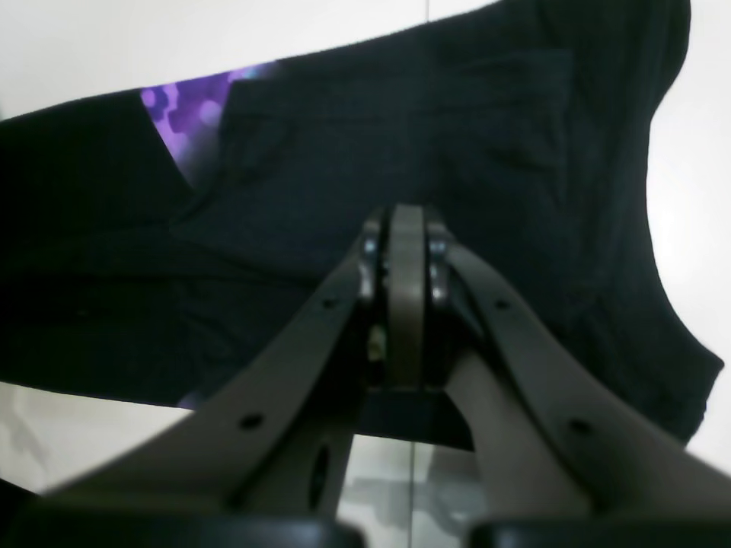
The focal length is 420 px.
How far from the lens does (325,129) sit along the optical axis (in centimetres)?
19.6

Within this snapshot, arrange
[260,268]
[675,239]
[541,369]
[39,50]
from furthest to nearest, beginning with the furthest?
[39,50] → [260,268] → [675,239] → [541,369]

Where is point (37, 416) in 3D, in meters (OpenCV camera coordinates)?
(-0.186, 0.082, 0.260)

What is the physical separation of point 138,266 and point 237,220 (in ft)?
0.20

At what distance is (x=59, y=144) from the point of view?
259 millimetres

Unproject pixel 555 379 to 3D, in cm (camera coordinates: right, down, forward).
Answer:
(2.9, 1.6, 6.1)

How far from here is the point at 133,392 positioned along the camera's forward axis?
9.37 inches

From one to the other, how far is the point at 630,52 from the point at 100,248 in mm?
272

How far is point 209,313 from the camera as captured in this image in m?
0.22

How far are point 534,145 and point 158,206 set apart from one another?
190 mm

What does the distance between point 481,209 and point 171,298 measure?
0.16 metres

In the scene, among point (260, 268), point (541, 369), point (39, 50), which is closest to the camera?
point (541, 369)

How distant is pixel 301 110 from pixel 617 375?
0.18 meters

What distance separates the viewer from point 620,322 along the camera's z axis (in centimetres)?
15.2

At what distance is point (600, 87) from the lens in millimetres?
160

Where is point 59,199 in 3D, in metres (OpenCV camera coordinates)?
(-0.173, -0.042, 0.257)

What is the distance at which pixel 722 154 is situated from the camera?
143 millimetres

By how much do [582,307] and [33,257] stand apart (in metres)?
0.29

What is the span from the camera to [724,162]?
0.14 metres

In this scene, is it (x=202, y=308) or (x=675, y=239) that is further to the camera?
(x=202, y=308)

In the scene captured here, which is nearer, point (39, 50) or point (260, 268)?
point (260, 268)

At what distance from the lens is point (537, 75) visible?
0.17 meters

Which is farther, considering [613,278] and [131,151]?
[131,151]
